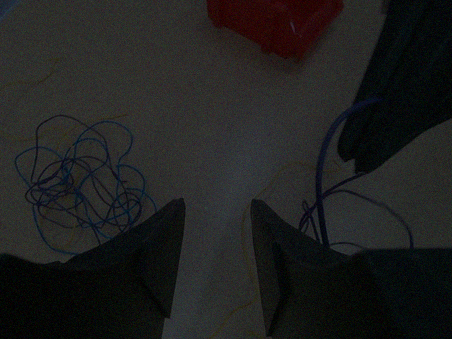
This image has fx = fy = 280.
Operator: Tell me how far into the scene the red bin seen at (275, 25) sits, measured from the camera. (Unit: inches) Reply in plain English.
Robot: I'd say 13.9 inches.
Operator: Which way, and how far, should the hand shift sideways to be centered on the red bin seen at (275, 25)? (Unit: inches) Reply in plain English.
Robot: 2.7 inches to the right.
